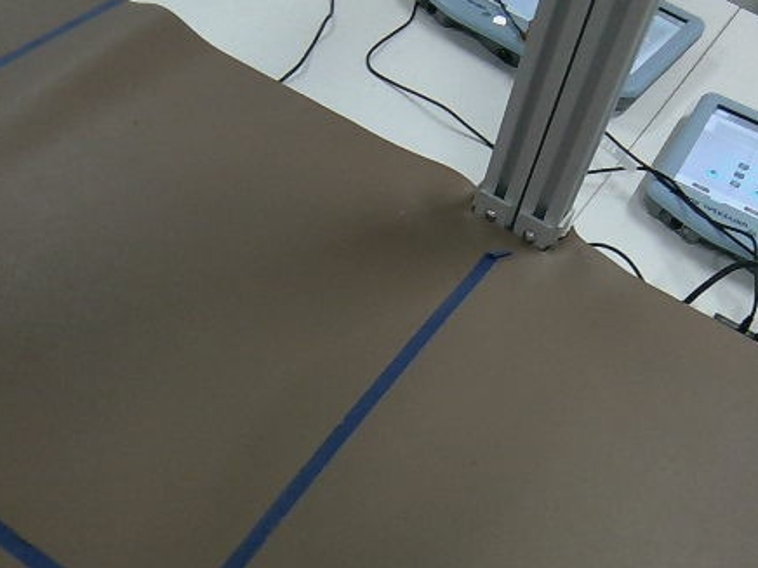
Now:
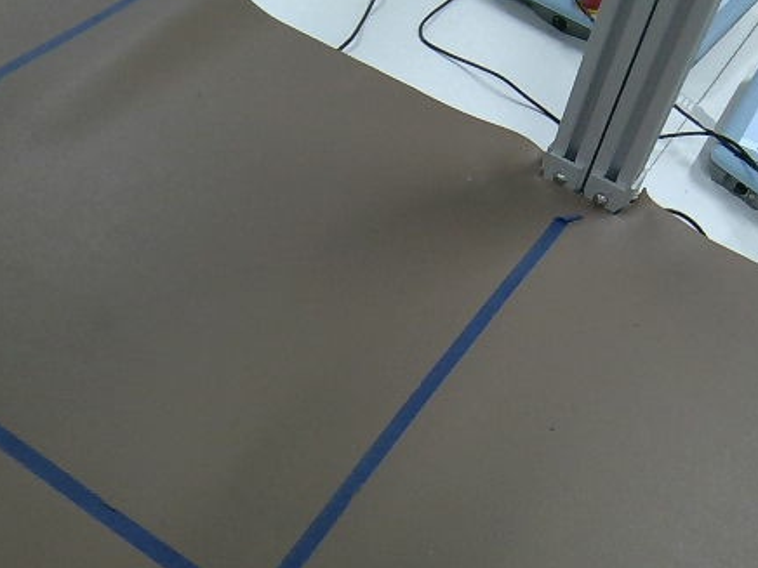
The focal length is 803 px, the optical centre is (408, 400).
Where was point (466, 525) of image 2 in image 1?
[384, 560]
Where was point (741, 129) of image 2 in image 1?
[677, 165]
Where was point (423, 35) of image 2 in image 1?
[370, 64]
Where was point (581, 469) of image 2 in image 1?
[500, 505]
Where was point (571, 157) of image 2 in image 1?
[500, 194]
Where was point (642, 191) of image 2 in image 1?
[570, 229]
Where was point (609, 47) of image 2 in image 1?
[534, 91]
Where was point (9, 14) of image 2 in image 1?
out of view
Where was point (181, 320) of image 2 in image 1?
[106, 351]
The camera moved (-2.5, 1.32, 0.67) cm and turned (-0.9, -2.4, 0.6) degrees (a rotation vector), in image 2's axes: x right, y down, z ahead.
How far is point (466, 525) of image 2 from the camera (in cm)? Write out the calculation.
In image 1: (384, 560)
Lens distortion: small
Corrected for the turn = (384, 560) rotated by (0.9, 2.4, -0.6) degrees = (419, 547)
Disparity in x = 419 − 466 = -47 px
Pixels from centre = 419 − 408 = 11 px
Depth = (focal length × move right − pixels from centre × move ahead) ÷ disparity = (803 × (-2.5) − 11 × 0.67) ÷ (-47) = (-2007.5 − 7.37) ÷ (-47) = -2014.87 ÷ (-47) = 42.9 cm
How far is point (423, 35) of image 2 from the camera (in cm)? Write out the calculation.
In image 1: (370, 64)
Lens distortion: small
Corrected for the turn = (370, 64) rotated by (0.9, 2.4, -0.6) degrees = (400, 50)
Disparity in x = 400 − 423 = -23 px
Pixels from centre = 400 − 408 = -8 px
Depth = (focal length × move right − pixels from centre × move ahead) ÷ disparity = (803 × (-2.5) − (-8) × 0.67) ÷ (-23) = (-2007.5 − (-5.36)) ÷ (-23) = -2002.14 ÷ (-23) = 87.0 cm
